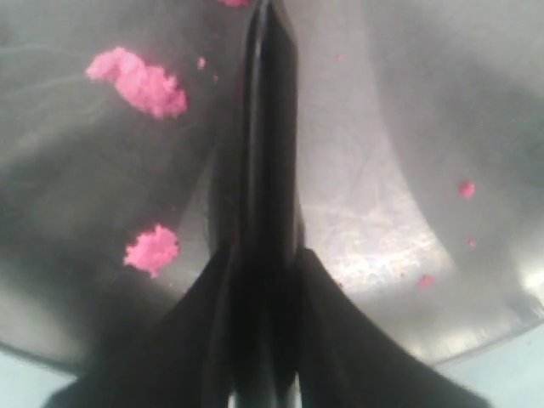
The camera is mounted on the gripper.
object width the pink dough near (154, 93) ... 1 centimeter
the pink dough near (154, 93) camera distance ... 10 centimeters
